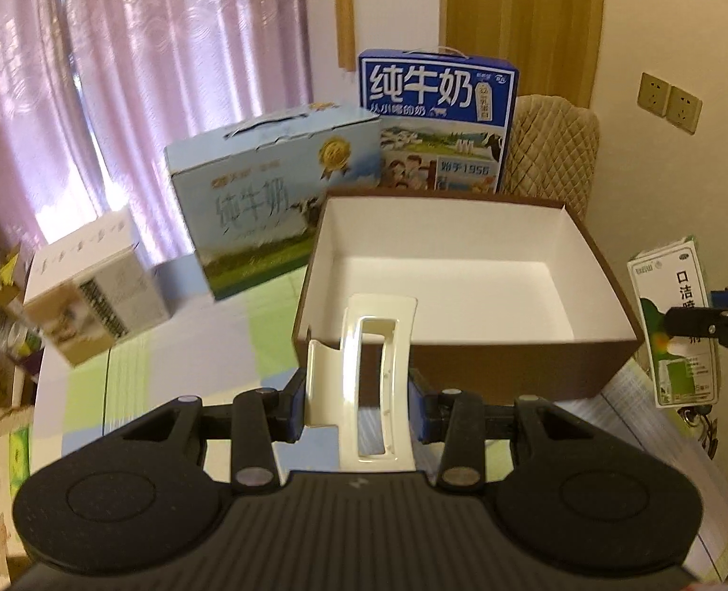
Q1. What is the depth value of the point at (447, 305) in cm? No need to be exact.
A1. 46 cm.

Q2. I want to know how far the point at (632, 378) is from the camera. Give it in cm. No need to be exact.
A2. 36 cm.

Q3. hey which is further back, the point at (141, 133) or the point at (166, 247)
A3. The point at (166, 247).

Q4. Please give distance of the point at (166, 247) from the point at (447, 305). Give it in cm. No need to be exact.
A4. 132 cm.

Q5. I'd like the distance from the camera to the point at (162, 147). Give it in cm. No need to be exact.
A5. 107 cm.

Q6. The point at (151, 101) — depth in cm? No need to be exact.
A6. 94 cm.

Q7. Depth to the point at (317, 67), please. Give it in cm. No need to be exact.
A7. 103 cm.

